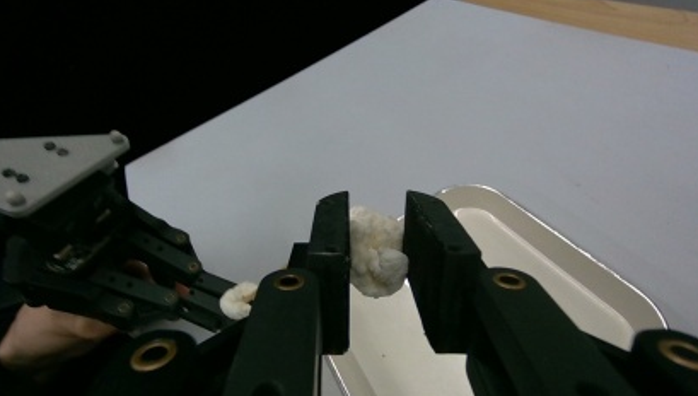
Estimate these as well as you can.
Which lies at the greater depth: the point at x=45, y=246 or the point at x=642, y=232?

point at x=642, y=232

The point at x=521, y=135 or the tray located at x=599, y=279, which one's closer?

tray located at x=599, y=279

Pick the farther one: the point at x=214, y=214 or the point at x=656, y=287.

point at x=214, y=214

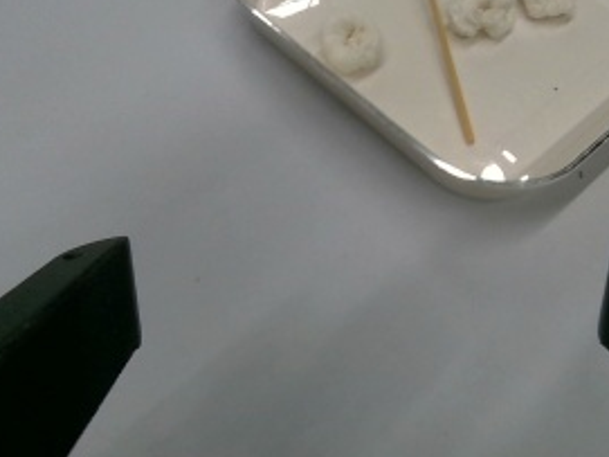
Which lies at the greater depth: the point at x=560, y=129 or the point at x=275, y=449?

point at x=560, y=129

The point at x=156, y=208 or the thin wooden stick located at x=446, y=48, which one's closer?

point at x=156, y=208

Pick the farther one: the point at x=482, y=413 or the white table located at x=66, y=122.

white table located at x=66, y=122

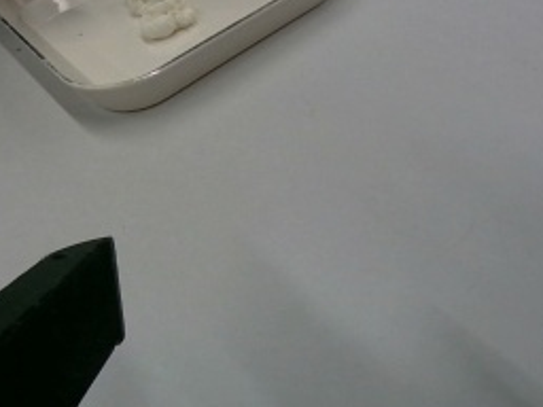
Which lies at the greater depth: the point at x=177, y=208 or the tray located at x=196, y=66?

tray located at x=196, y=66

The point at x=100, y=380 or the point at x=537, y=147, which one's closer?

point at x=100, y=380

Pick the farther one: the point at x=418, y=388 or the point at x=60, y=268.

point at x=418, y=388

